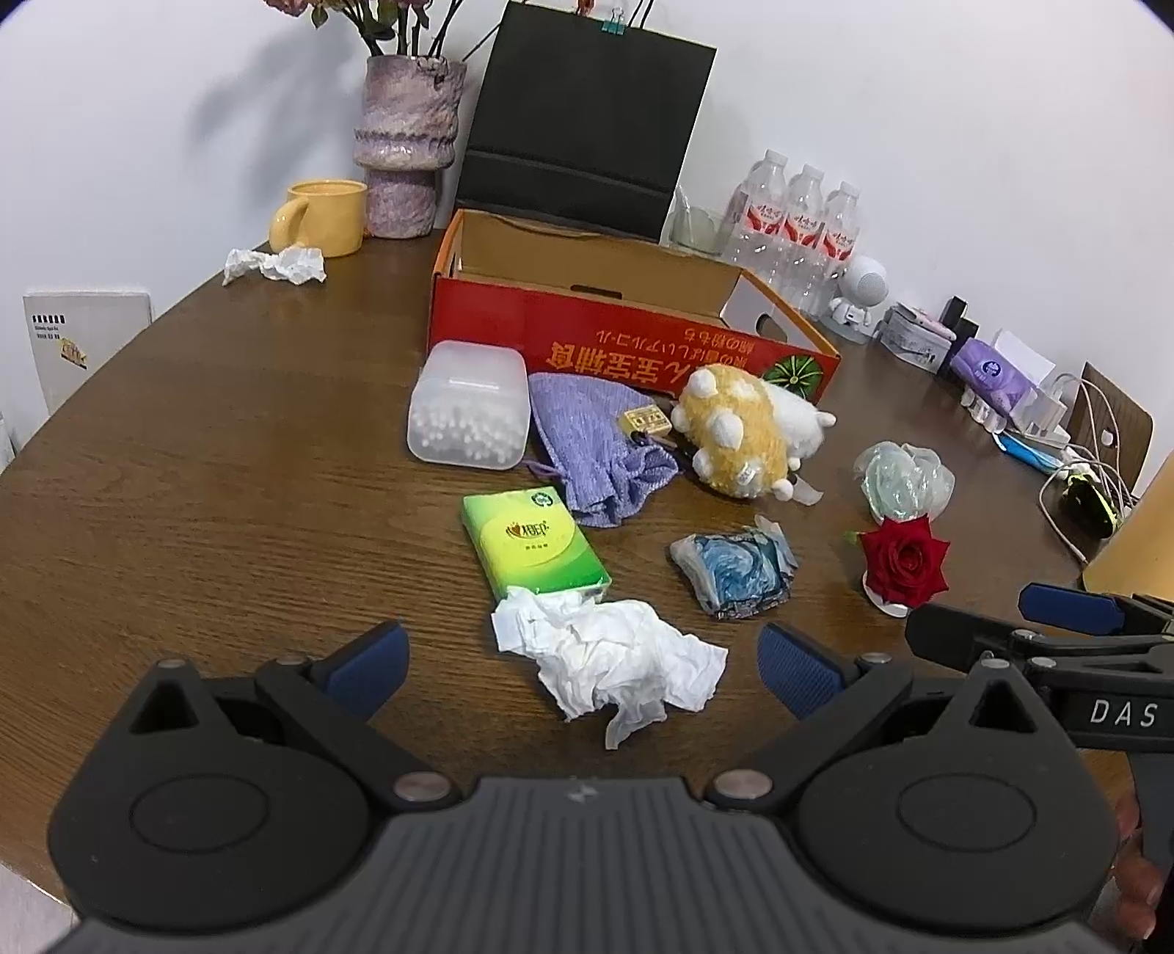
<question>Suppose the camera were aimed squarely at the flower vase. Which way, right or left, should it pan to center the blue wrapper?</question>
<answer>right</answer>
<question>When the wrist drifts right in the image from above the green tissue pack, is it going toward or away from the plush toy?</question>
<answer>toward</answer>
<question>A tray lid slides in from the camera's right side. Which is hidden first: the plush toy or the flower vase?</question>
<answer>the plush toy</answer>
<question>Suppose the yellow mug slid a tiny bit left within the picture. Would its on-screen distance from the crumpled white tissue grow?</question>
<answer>yes</answer>
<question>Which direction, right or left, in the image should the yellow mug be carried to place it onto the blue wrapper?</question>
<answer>right</answer>
